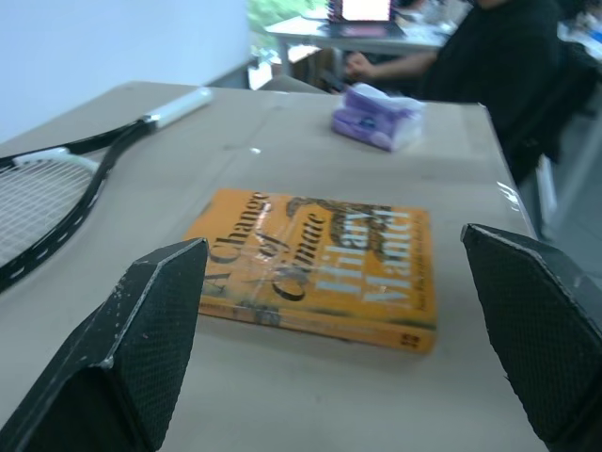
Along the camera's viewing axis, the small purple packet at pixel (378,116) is 0.53 metres out.
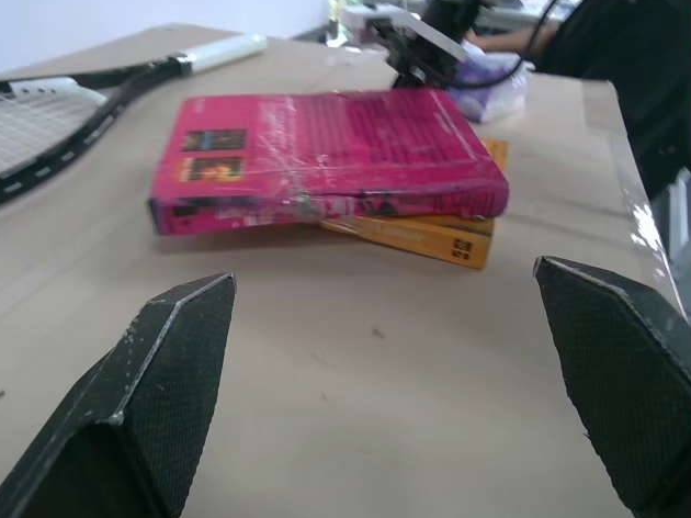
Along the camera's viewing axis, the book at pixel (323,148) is 0.31 metres out.
